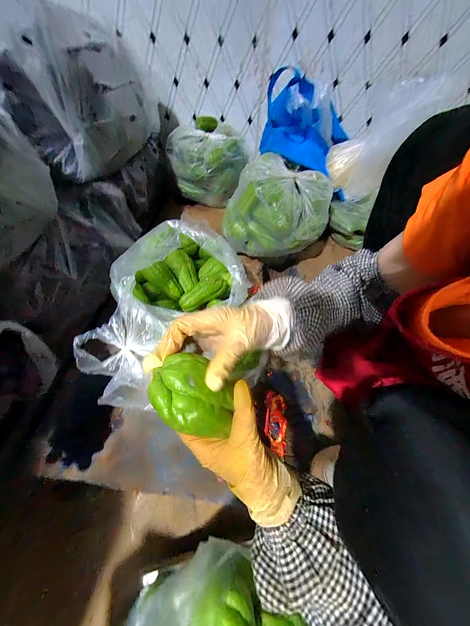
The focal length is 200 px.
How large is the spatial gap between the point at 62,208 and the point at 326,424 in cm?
74.3

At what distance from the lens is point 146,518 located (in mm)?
449

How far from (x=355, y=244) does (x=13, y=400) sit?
98.9 cm

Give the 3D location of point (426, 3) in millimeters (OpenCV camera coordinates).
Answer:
(557, -903, 590)

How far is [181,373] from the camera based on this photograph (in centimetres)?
17.6

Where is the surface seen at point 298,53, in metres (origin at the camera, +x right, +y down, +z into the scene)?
(0.224, -0.921, 0.719)

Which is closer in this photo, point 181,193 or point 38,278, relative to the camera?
point 38,278

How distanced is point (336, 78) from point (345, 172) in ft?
1.306

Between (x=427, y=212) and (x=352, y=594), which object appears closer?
(x=352, y=594)

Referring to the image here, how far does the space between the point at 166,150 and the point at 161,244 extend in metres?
0.478

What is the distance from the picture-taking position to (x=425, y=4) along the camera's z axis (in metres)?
0.592

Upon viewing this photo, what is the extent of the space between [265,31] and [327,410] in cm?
111.0

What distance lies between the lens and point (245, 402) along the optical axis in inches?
7.75

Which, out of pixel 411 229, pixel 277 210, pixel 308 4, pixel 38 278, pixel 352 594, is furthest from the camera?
pixel 308 4

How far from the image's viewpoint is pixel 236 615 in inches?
9.46

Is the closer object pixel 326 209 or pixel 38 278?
pixel 38 278

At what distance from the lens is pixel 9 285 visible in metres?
0.386

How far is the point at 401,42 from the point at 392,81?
0.086 metres

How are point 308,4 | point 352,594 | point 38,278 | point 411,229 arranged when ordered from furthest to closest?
1. point 308,4
2. point 38,278
3. point 411,229
4. point 352,594

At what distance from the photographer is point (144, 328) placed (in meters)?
0.384

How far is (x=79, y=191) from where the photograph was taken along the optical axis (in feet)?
1.578

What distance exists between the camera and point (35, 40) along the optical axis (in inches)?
14.34

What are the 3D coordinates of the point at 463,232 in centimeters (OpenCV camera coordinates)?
(22.1, -7.8, 19.6)
